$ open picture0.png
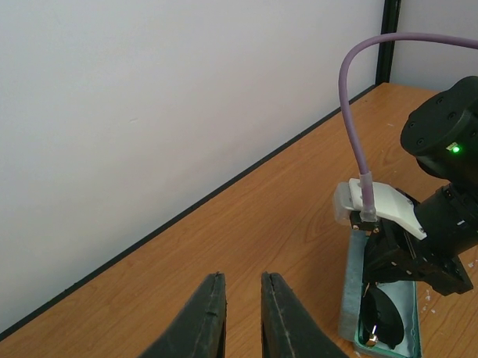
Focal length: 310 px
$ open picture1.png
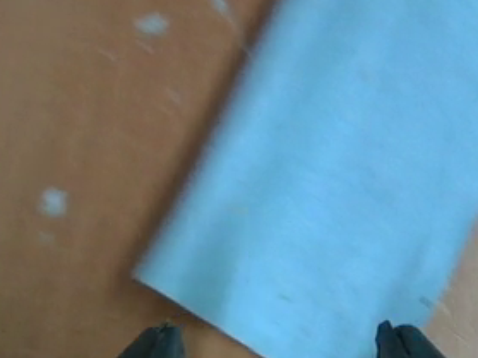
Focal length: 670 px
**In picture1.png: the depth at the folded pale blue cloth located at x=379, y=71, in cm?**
16.3 cm

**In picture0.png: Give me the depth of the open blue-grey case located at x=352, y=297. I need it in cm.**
29.8 cm

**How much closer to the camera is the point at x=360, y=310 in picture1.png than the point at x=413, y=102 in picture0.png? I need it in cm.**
59.2 cm

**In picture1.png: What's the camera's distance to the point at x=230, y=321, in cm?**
15.0 cm

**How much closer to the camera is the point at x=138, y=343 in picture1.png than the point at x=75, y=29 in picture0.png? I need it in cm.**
26.9 cm

